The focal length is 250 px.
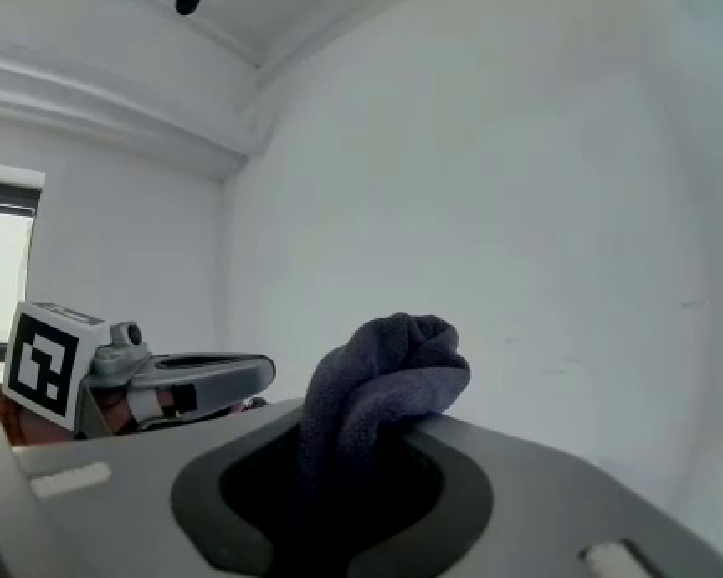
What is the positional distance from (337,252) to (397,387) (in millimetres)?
906

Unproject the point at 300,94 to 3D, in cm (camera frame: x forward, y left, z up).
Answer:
(113.6, 31.9, 105.8)

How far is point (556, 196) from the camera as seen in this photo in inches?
21.81

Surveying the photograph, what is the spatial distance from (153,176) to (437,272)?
1674 mm

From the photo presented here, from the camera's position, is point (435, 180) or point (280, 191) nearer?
point (435, 180)

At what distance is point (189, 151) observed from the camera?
3.878 ft

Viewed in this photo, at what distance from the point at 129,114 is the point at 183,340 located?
1289 mm

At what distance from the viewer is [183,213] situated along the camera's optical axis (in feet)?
4.396

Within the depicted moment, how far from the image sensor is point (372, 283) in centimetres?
87.2

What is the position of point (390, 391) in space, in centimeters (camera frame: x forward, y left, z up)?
(7.9, -1.0, -3.3)

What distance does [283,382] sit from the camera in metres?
1.133

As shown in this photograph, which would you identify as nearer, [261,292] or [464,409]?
[464,409]

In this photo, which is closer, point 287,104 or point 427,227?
point 427,227

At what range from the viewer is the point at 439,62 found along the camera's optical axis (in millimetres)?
712

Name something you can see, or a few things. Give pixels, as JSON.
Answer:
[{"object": "cloth", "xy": [384, 366]}]

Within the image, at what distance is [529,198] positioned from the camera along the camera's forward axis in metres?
0.593

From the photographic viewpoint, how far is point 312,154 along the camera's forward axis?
3.481 ft

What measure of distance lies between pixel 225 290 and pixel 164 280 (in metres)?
0.373
